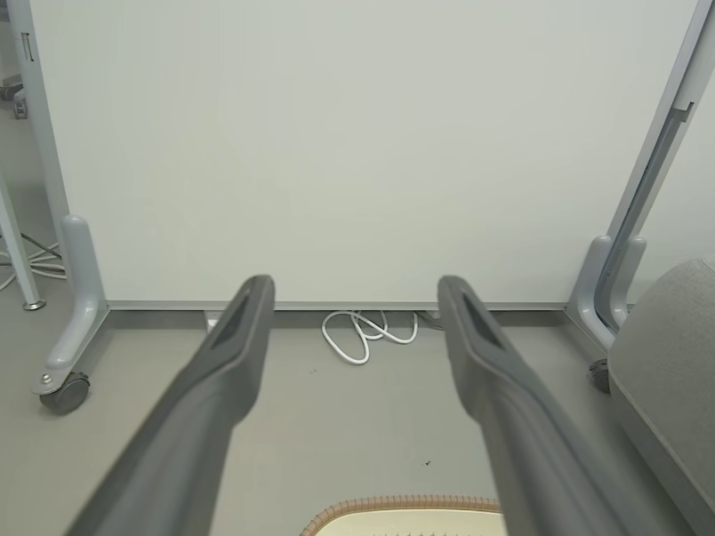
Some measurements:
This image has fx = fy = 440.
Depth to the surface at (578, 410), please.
29.4 inches

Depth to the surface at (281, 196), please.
27.9 inches

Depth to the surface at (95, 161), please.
25.6 inches

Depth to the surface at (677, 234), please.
32.9 inches

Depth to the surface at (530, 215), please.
30.6 inches

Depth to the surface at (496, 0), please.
23.2 inches

